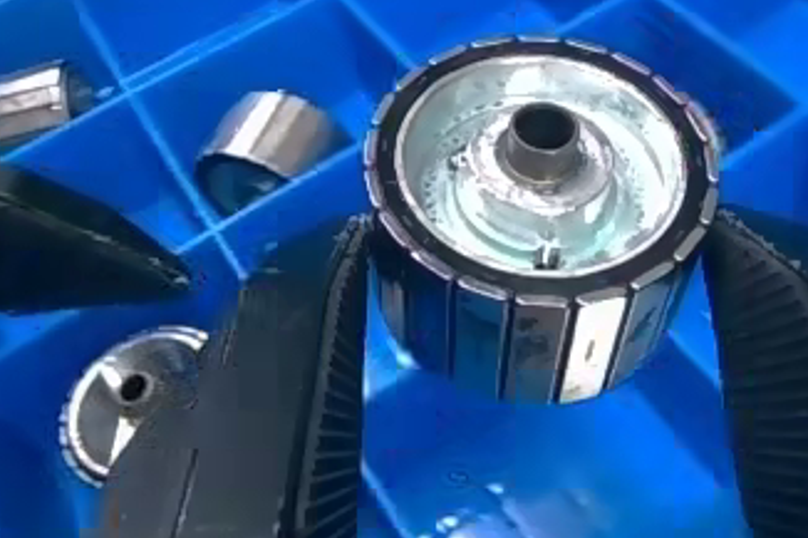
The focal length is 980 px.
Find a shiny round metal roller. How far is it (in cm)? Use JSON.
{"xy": [539, 169], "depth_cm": 10.0}
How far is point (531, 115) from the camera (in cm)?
10.3
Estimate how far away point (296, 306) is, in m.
0.081
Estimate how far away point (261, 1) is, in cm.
26.6
